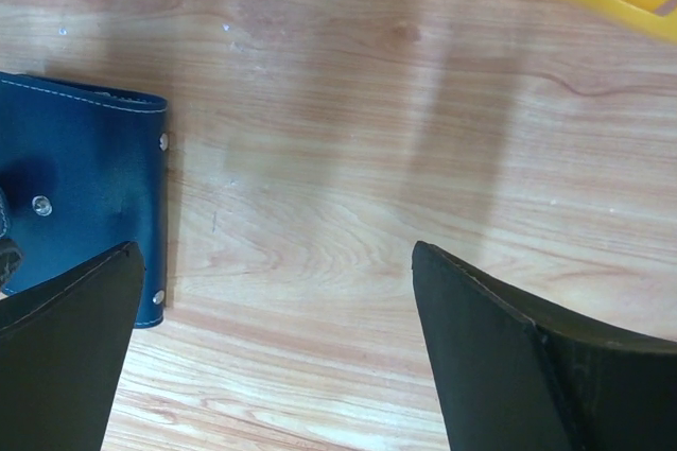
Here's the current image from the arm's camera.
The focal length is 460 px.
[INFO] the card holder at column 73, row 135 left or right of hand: left
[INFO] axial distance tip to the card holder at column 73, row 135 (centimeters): 5.2
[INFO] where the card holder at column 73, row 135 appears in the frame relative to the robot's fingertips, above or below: above
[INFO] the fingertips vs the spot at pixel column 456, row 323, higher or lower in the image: higher
